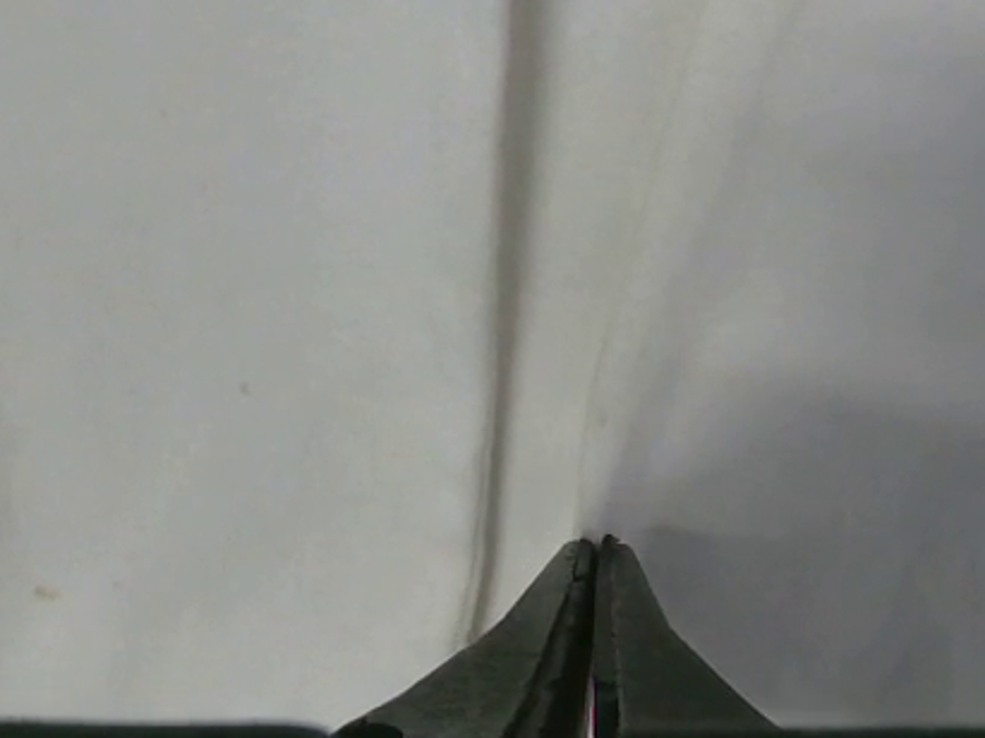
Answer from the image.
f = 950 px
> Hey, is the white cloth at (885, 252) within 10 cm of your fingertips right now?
Yes.
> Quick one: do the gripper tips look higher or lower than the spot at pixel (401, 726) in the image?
Higher.
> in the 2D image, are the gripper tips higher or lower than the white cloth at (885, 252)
Lower.
